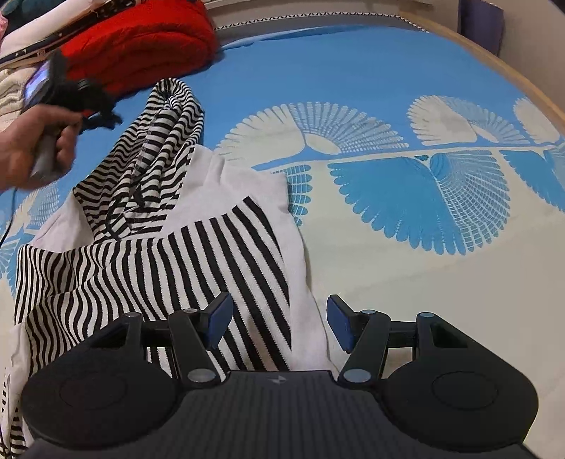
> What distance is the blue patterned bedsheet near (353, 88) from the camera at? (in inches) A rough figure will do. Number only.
17
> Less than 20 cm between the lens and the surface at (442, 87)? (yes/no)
No.
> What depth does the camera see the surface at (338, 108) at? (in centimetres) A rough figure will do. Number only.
39
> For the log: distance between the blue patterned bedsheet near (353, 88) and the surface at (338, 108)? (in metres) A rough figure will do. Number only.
0.09
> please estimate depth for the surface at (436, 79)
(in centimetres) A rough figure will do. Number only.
44
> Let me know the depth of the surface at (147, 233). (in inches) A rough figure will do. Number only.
12
